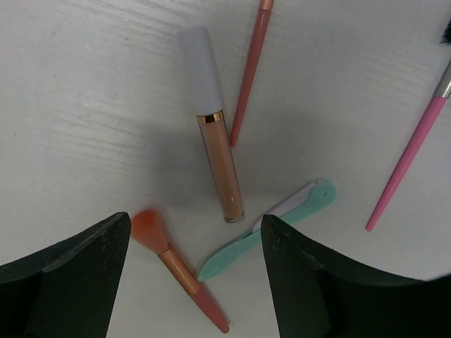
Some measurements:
To shift a zoomed-in viewing window from the orange brush located at (x=177, y=265) over to the thin pink stick located at (x=251, y=72), would the window move left or right? right
If y coordinates were measured upward from the bottom edge of the photo, which of the mint applicator located at (x=230, y=254) or the lip gloss tube located at (x=215, y=128) would have the larger y? the lip gloss tube
